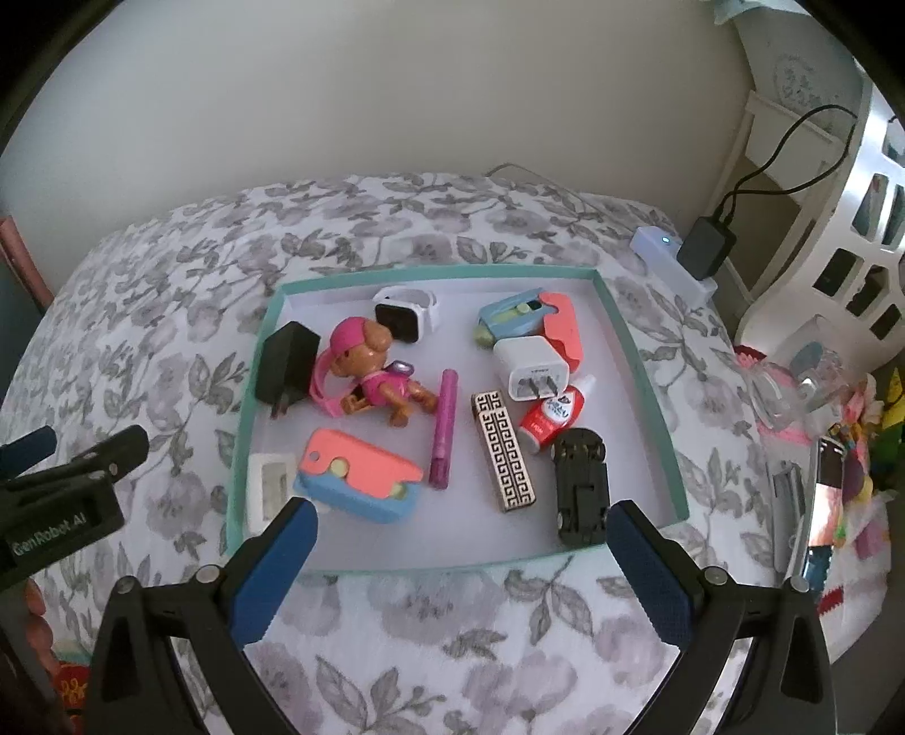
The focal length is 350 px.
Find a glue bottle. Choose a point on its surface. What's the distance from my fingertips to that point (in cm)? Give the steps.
Where the fingertips would meet: at (461, 494), depth ≈ 12.9 cm
Glue bottle: at (548, 417), depth ≈ 22.0 cm
Ahead = object depth - fingertip depth = 22.0 - 12.9 = 9.1 cm
Right of the fingertips ≈ 5.7 cm
Down from the fingertips ≈ -2.4 cm
Straight-line distance = √(ahead² + right² + down²) = √(9.1² + 5.7² + (-2.4)²) = 11.0 cm
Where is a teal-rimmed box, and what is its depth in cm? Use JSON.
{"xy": [655, 424], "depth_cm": 22.4}
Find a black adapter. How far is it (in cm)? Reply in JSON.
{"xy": [708, 243], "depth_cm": 26.4}
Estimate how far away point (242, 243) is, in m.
0.352
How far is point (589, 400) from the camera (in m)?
0.251
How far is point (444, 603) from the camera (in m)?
0.183
